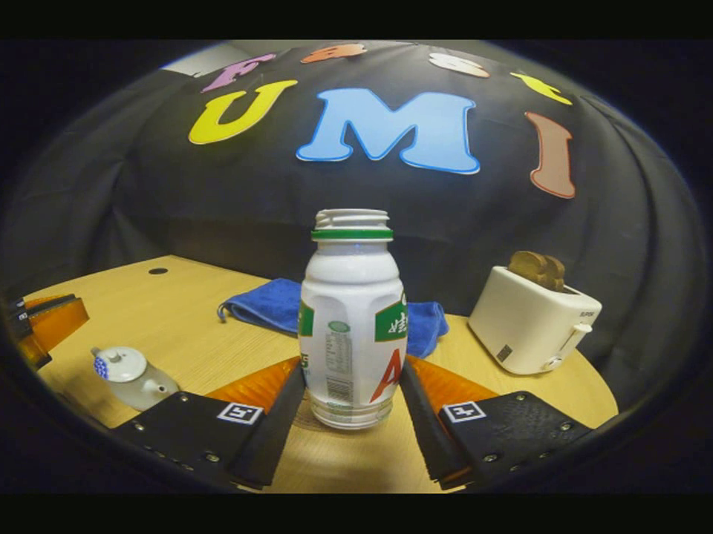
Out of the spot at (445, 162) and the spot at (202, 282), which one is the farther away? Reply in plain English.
Looks like the spot at (202, 282).
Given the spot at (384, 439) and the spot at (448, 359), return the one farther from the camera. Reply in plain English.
My answer is the spot at (448, 359).
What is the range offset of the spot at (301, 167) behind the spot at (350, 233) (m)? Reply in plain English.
The spot at (301, 167) sits 0.334 m further back.
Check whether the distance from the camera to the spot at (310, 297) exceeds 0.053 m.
Yes.
